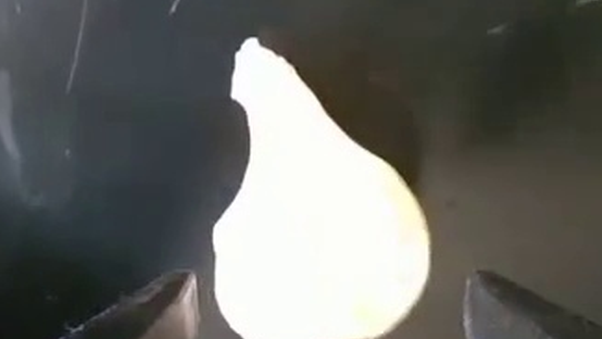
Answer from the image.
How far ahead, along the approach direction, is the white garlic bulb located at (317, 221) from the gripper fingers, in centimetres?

1.0 centimetres

